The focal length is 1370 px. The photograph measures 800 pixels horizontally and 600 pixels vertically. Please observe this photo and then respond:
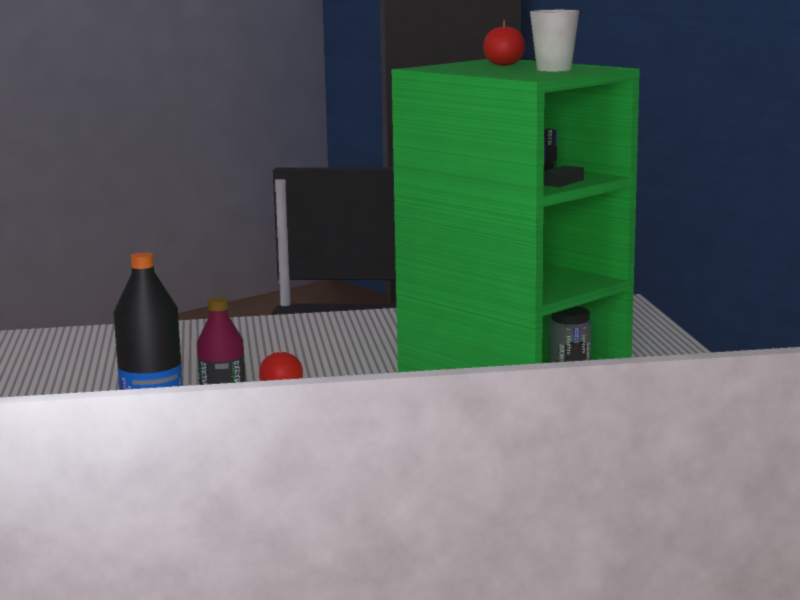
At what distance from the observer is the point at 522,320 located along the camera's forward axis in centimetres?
207.5

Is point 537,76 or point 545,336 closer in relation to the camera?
point 537,76

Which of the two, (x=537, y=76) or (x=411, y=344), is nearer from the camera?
(x=537, y=76)

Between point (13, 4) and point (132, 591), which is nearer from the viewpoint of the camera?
point (132, 591)

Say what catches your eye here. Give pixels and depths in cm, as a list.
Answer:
- block (563, 176): 208.6 cm
- jar (570, 335): 217.5 cm

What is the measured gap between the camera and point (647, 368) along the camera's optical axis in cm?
153.5

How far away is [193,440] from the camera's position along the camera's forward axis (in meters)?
1.48

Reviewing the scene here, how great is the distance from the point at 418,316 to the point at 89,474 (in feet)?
2.85

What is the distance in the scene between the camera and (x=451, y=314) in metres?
2.19

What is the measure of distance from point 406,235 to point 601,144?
1.129ft

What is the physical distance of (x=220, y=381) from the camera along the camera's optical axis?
2.02 meters

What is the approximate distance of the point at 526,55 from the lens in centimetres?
489.3

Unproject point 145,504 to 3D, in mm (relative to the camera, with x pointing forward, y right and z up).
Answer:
(1491, -276, -222)

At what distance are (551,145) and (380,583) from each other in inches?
33.92

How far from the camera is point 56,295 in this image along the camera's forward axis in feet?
16.96

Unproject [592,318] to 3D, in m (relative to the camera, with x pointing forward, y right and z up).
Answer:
(2.266, 0.318, -0.031)

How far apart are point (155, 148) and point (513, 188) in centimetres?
350.3

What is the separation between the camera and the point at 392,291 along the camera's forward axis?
5.00 m
